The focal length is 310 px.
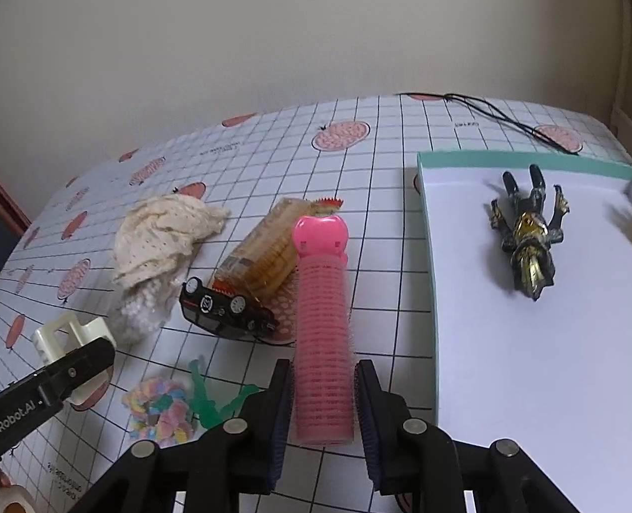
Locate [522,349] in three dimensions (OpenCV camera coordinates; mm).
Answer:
(114, 48, 136)

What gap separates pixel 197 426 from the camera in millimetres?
157

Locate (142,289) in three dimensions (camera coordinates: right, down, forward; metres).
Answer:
(-0.127, 0.021, 0.200)

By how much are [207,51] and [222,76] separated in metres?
0.058

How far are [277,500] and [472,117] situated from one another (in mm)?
398

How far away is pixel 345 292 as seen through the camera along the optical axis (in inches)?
5.31

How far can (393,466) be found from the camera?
0.063 metres

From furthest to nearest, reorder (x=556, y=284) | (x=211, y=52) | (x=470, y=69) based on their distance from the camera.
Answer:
(x=211, y=52)
(x=470, y=69)
(x=556, y=284)

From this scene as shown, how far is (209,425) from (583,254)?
26.8cm

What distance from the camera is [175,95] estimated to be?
505 mm

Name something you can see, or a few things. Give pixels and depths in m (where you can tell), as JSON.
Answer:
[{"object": "pastel scrunchie", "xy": [160, 411], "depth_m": 0.142}, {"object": "black cord", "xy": [506, 118]}, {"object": "teal-rimmed white tray", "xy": [430, 286]}, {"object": "pink hair roller", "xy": [323, 336], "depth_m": 0.118}]

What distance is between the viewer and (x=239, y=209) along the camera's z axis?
0.933ft

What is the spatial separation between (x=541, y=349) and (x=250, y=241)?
7.73 inches

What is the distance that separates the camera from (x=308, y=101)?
481 millimetres

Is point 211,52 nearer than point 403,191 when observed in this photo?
No

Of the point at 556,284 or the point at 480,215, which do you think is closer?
the point at 556,284

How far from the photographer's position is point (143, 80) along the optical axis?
18.85 inches

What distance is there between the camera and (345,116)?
1.183ft
